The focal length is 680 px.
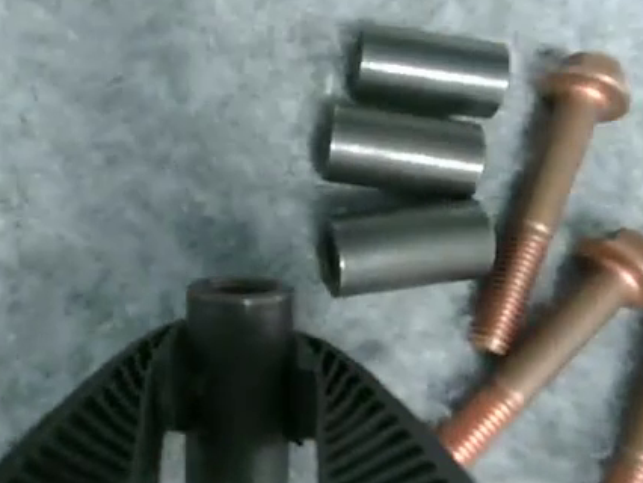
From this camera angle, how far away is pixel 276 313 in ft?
0.374

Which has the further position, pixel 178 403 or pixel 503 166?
pixel 503 166

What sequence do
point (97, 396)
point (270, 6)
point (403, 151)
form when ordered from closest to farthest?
point (97, 396) → point (403, 151) → point (270, 6)

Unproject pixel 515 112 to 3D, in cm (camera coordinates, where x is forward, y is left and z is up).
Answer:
(16.9, -4.7, 3.2)

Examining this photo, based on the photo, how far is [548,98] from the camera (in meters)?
0.170

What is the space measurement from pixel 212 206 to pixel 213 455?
0.056 metres

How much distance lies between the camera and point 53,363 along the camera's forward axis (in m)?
0.135

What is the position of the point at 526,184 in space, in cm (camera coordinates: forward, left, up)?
(16.0, -4.7, 1.3)

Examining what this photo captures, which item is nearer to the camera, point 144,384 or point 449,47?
point 144,384

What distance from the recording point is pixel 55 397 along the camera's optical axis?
0.133m

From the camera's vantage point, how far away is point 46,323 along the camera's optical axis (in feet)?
0.448

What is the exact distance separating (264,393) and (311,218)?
50mm

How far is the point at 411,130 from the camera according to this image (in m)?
0.147

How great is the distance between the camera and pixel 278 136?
15.7 centimetres

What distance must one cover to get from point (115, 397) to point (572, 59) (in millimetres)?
126

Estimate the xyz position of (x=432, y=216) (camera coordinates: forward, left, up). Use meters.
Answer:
(0.143, -0.023, 0.005)

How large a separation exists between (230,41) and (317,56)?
0.021m

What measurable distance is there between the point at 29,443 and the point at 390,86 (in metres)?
0.104

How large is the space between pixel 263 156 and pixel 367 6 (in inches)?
1.94

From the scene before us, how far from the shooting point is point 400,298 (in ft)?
0.496

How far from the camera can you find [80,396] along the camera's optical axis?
0.330 ft

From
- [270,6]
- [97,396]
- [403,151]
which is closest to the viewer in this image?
[97,396]

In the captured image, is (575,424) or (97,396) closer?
(97,396)
